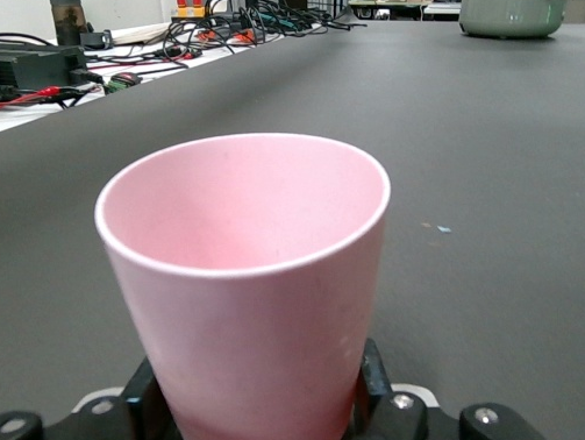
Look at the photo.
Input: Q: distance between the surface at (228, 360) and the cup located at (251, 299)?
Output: 1.8 centimeters
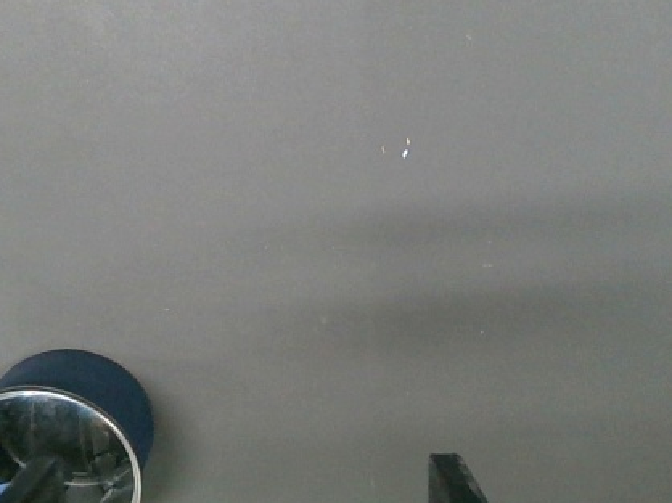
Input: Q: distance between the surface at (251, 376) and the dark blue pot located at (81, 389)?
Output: 15.6 centimeters
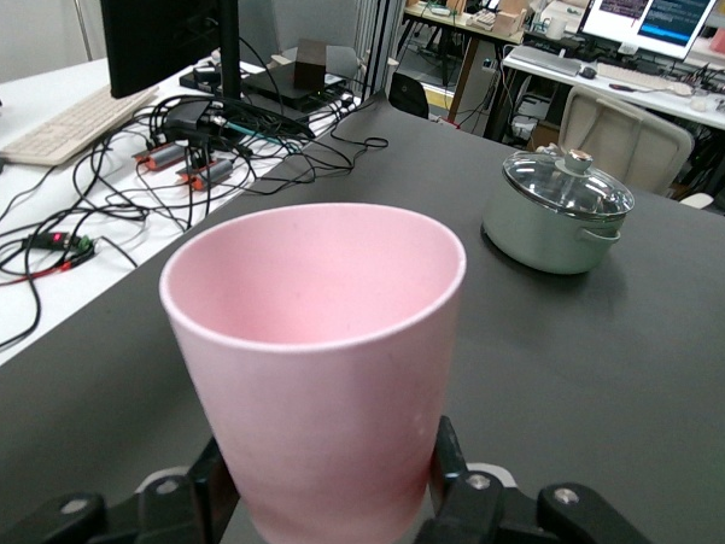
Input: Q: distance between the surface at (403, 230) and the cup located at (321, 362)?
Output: 6.3 centimeters
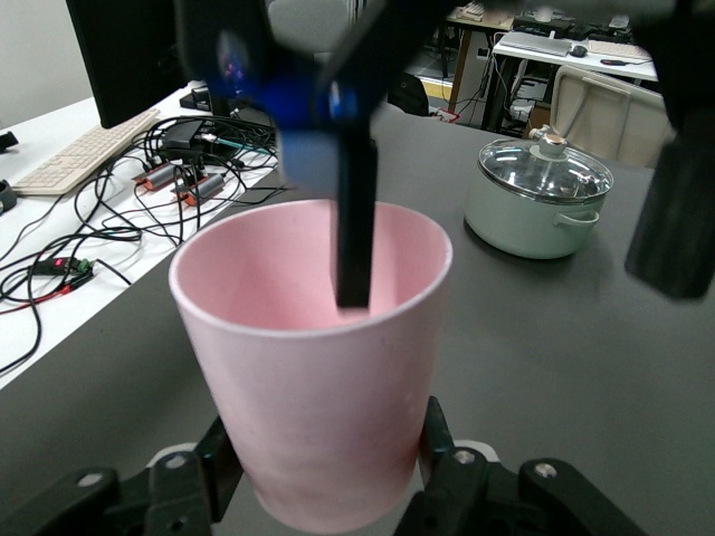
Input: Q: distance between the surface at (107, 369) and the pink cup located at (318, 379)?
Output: 60.5 centimeters
